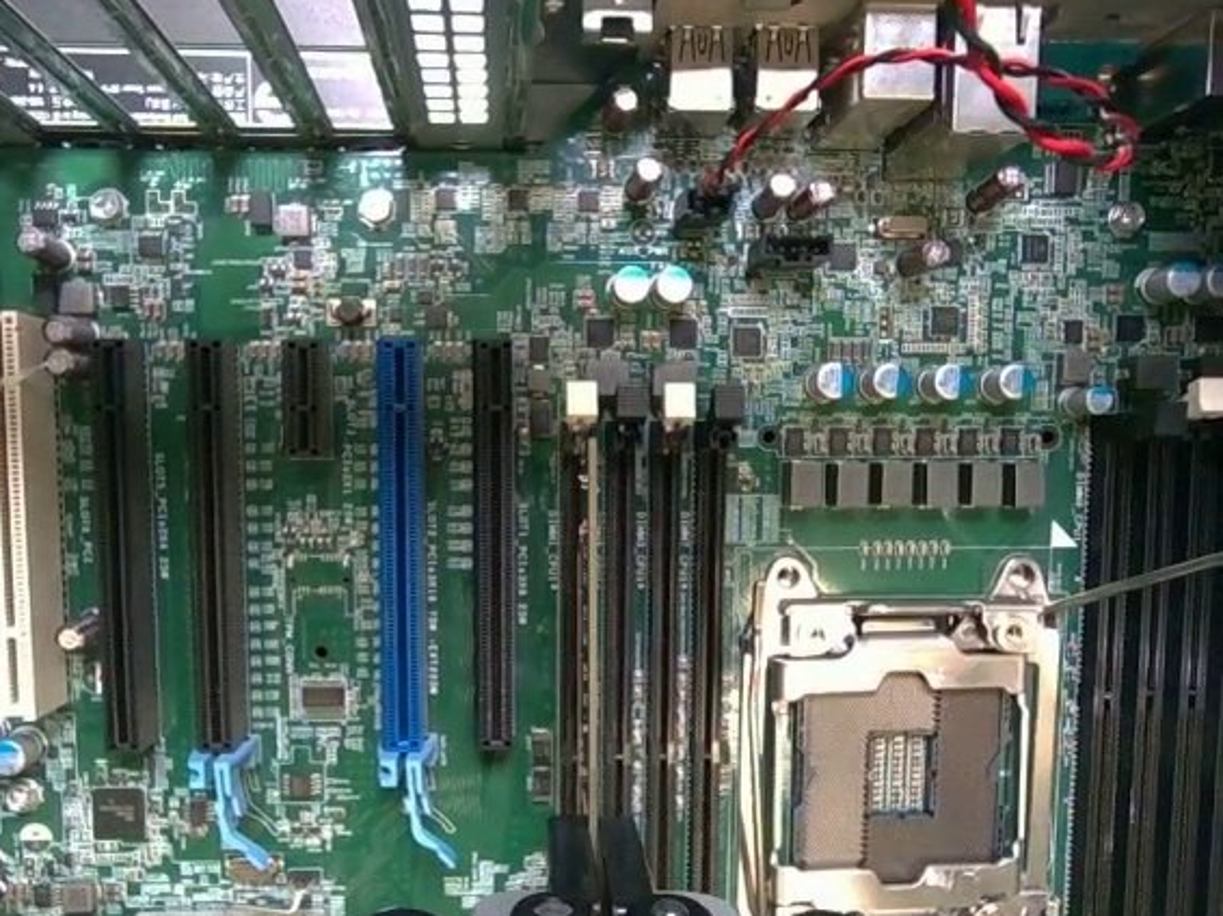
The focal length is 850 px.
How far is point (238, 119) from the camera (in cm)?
18.5
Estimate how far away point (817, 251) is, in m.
0.185
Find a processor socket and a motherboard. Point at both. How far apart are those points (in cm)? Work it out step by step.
Processor socket: pixel (899, 718), depth ≈ 20.0 cm
Motherboard: pixel (370, 513), depth ≈ 19.4 cm
Gap in the image plane ≈ 13.3 cm
Depth gap = 20.0 − 19.4 = 0.6 cm
Distance = √(gap in the image plane² + depth gap²) = √(13.3² + 0.6²) = 13.3 cm
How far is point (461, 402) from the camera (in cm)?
19.4
